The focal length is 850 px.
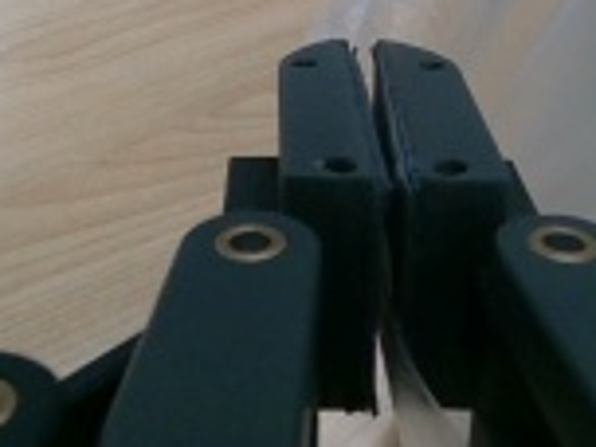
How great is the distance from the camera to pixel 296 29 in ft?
0.983

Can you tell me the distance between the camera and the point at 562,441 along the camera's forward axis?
6.4 cm

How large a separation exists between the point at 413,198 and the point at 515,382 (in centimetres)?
2.0

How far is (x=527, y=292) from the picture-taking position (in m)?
0.071

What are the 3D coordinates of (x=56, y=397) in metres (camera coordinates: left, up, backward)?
(0.017, -0.013, -0.063)

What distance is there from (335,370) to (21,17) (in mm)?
227

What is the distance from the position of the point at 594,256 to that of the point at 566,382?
0.017 m

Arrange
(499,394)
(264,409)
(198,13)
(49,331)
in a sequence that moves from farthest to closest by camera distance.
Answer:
(198,13) → (49,331) → (499,394) → (264,409)

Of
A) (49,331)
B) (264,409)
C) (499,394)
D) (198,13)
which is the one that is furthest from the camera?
(198,13)

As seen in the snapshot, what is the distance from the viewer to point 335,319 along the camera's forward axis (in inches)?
3.47

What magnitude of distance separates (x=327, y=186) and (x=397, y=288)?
14mm

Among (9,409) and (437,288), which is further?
(437,288)

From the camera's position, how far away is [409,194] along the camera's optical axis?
8.4 cm

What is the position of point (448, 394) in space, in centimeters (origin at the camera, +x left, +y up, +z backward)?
(-1.6, -1.7, -9.0)

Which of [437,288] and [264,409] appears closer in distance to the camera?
[264,409]

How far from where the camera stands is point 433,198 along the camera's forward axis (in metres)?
0.083

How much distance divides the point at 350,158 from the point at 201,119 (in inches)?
7.09

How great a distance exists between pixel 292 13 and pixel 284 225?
0.238 metres

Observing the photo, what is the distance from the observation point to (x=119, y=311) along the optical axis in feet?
0.697

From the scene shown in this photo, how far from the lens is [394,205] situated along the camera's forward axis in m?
0.088

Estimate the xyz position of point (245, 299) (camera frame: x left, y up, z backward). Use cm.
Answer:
(0.4, -0.6, -7.0)

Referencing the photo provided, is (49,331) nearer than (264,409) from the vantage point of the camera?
No

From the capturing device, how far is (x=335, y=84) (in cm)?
10.3
